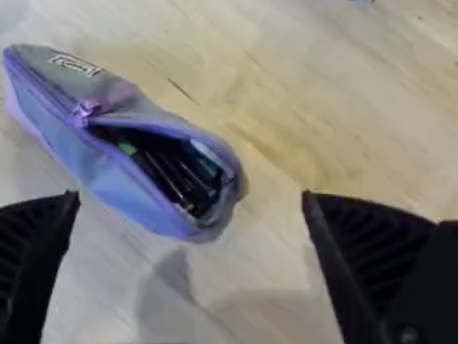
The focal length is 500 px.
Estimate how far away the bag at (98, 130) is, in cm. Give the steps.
Physical size ≈ 20.9 cm
Edges: (8, 74), (230, 213)
Size in pixels = √((230 − 8)² + (213 − 74)²) = 262 px
Distance from the camera = focal length × physical size / size in pixels = 500 × 20.9 / 262 = 39.9 cm
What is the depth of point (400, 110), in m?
0.44
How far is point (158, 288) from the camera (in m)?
0.42
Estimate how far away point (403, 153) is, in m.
0.43
